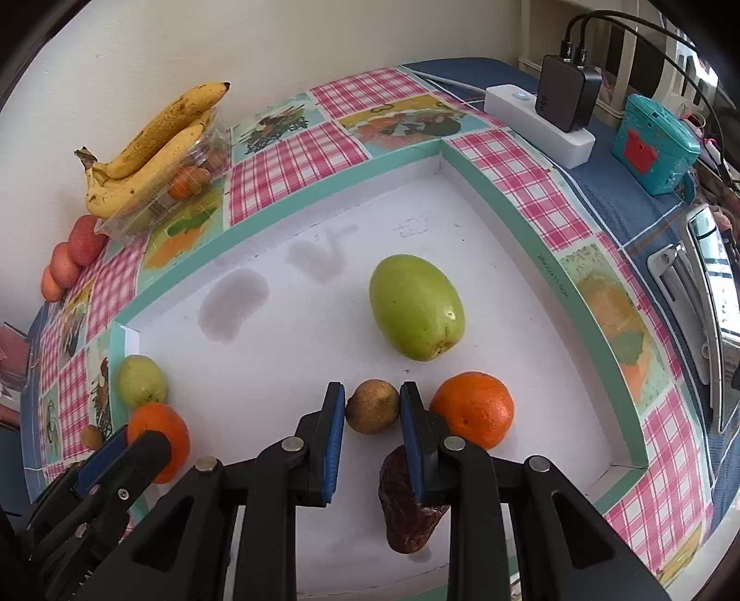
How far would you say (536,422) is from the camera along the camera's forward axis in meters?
0.116

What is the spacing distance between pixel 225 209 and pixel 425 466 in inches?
9.46

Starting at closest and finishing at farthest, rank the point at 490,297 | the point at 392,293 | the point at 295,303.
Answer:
the point at 392,293 < the point at 490,297 < the point at 295,303

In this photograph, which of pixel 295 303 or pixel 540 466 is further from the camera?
pixel 295 303

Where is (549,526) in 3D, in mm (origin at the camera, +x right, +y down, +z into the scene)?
(41, 48, 42)

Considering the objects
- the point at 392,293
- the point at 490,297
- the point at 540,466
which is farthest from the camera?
the point at 490,297

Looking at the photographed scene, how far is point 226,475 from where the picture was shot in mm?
66

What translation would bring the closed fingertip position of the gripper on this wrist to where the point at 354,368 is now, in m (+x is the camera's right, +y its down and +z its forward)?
(-0.009, -0.011, 0.014)

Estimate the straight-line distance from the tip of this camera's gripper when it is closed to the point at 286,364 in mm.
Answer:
52

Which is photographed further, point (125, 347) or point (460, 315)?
point (125, 347)

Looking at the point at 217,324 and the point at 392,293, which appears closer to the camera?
the point at 392,293

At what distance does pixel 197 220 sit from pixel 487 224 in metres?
0.242

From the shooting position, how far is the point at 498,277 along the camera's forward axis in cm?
14.6

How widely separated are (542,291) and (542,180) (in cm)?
10.2

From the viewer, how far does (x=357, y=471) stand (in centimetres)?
12.4

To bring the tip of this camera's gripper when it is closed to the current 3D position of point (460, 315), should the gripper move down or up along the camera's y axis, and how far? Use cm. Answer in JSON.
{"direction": "up", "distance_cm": 3.7}

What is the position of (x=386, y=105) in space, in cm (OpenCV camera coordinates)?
(1.9, -22.9, 24.4)

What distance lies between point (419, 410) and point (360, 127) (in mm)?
252

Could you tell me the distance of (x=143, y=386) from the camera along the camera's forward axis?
13.1cm

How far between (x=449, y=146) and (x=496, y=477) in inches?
7.01

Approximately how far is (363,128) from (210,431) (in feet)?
0.904

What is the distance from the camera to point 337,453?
8.6 centimetres

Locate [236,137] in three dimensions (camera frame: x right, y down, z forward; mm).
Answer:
(-171, -232, 284)

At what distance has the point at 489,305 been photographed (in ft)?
0.464

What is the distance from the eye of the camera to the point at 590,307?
0.133 metres

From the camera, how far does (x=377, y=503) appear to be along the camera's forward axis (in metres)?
0.116

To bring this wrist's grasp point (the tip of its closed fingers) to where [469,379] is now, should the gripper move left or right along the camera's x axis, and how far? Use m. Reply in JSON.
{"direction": "right", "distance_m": 0.038}
